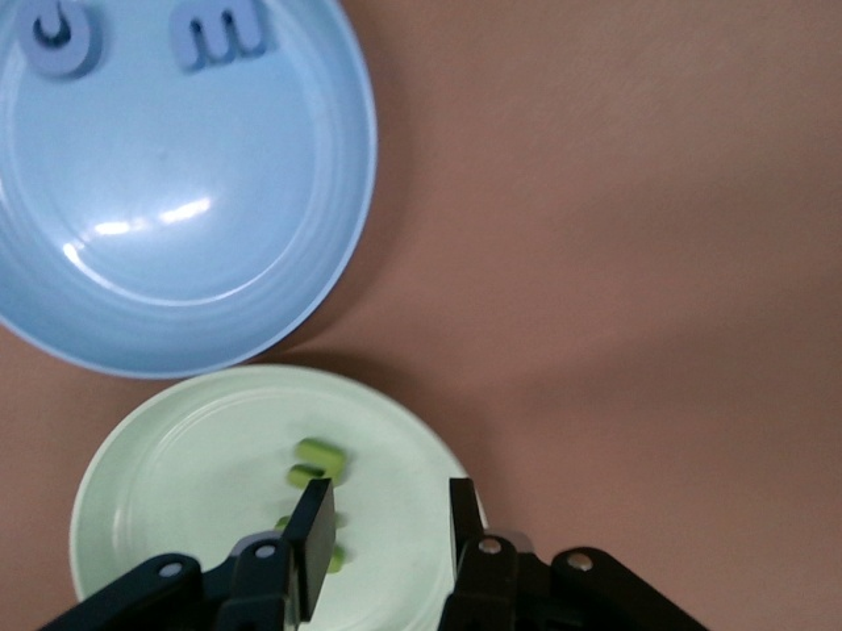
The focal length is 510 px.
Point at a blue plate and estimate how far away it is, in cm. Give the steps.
Location: (186, 204)
Edge pixels: (188, 69), (188, 375)
Size in the image = 375 - 69 = 306 px
Real size ≈ 13.6 cm
Distance from the camera = focal length · real size / size in the image = 510 · 13.6 / 306 = 22.7 cm
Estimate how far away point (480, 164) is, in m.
0.23
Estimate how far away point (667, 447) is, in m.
0.25
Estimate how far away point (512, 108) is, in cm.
22.7
